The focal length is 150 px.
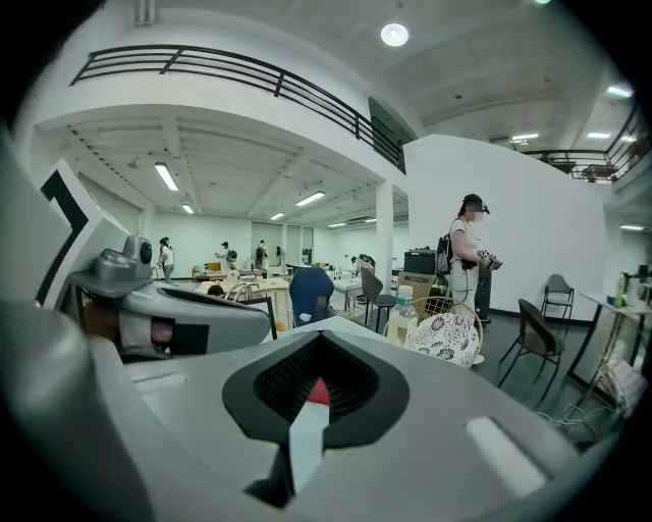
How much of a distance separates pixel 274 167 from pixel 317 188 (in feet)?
4.20

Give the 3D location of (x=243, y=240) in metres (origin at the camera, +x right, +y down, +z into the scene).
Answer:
(-2.987, -0.652, 5.316)

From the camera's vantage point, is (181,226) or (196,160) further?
(181,226)

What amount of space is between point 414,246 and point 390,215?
3.042 ft

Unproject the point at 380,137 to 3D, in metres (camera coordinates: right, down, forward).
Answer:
(1.211, -2.610, 2.726)

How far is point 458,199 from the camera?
219.2 centimetres

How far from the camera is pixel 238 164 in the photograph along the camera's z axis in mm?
2384

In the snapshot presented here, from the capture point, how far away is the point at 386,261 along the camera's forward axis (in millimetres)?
2544

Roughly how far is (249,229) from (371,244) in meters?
4.46

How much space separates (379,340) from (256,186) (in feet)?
13.06

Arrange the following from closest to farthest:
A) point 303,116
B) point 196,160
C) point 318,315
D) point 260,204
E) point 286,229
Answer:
point 318,315 → point 303,116 → point 196,160 → point 260,204 → point 286,229

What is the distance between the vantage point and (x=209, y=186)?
3.07 metres

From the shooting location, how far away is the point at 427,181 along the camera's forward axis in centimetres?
264.0

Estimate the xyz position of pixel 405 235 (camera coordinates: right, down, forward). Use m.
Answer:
(2.773, -0.773, 4.860)

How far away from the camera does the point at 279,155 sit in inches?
87.85

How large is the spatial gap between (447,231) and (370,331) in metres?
2.87

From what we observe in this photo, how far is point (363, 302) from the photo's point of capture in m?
3.36

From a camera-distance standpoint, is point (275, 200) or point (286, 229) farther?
point (286, 229)

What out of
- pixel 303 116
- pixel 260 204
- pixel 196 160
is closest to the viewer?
pixel 303 116

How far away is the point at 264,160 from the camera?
2.35 meters

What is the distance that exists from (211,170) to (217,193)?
129.1 cm

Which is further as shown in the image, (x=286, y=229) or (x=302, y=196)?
(x=286, y=229)

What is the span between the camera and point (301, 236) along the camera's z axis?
5.23 m
